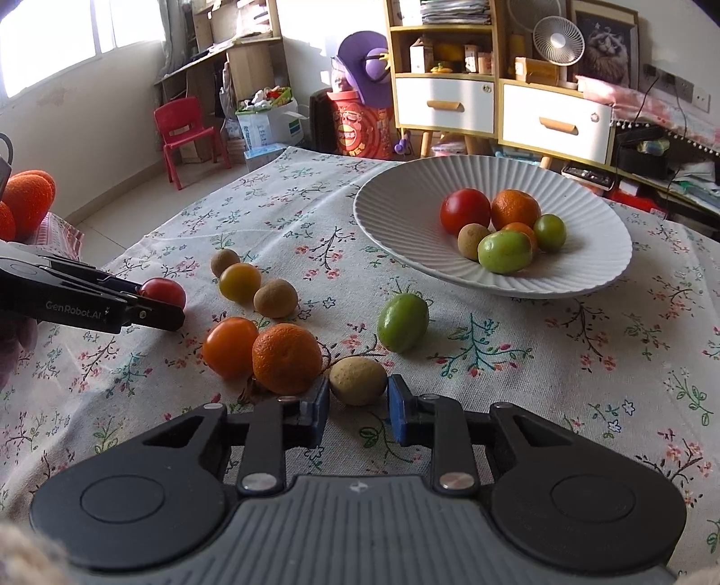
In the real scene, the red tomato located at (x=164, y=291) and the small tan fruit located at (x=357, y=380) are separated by 16 centimetres, point to point.
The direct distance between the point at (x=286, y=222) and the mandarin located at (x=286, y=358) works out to 19 centimetres.
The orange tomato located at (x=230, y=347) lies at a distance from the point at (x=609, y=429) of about 20 centimetres.
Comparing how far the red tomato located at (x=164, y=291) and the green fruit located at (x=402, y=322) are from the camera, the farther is the red tomato.
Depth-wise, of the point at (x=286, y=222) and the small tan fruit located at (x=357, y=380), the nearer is the small tan fruit located at (x=357, y=380).
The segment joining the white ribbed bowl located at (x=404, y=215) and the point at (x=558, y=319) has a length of 13 centimetres.
